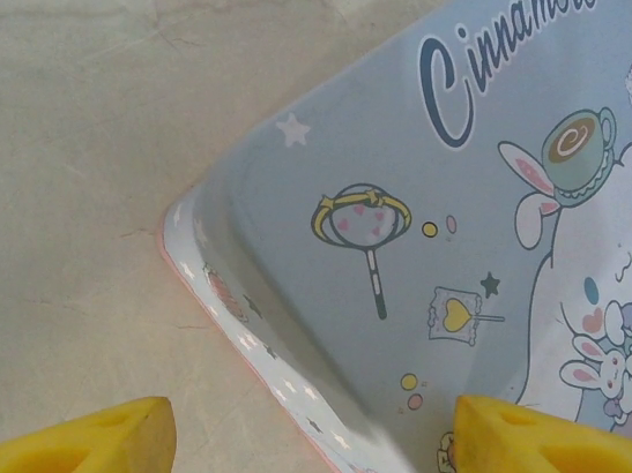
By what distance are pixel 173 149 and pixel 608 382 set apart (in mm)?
141

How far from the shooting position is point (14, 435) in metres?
0.115

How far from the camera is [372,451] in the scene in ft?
0.307

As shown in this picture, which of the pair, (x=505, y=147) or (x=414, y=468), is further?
(x=505, y=147)

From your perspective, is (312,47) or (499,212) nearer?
(499,212)

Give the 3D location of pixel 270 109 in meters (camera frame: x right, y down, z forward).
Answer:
(-0.016, -0.045, 0.161)

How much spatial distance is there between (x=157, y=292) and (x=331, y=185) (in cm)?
7.7

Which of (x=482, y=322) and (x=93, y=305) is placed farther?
(x=93, y=305)

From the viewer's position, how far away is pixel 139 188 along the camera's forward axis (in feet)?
0.449

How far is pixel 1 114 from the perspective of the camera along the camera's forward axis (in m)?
0.121

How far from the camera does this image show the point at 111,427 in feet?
0.243

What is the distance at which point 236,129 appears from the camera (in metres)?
0.154

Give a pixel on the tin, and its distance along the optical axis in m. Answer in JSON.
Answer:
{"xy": [440, 237], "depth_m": 0.097}

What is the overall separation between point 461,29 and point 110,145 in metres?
0.101

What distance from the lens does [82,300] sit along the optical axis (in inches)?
4.98

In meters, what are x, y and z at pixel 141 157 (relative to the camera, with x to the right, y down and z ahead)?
(-0.053, -0.024, 0.138)

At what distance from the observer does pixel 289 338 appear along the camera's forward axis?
0.284ft
